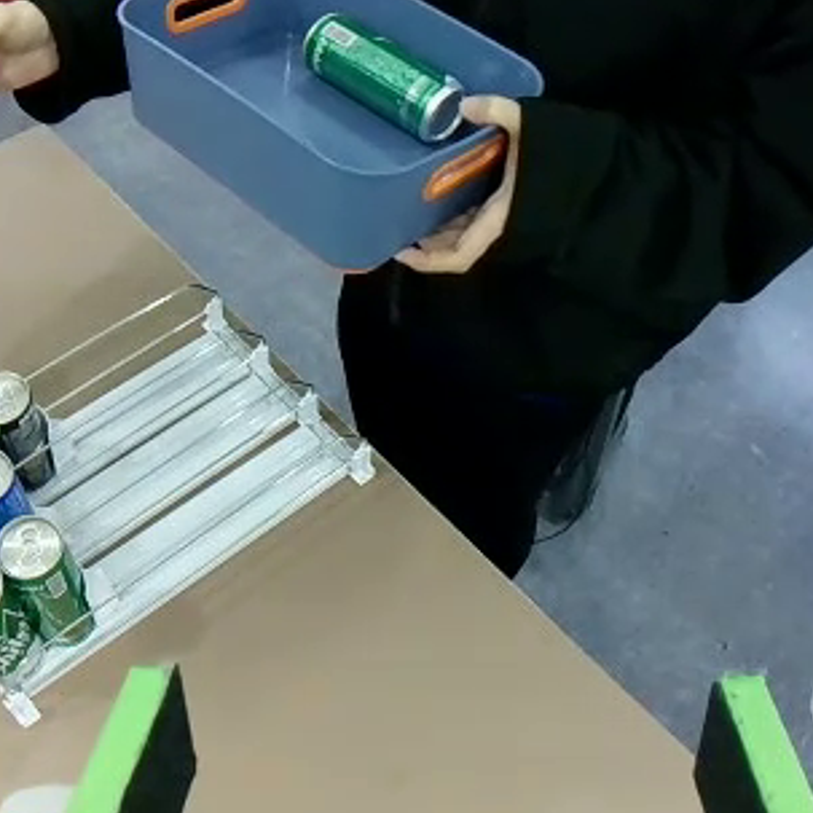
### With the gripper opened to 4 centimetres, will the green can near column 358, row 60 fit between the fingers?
no

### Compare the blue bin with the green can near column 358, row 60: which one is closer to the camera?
blue bin

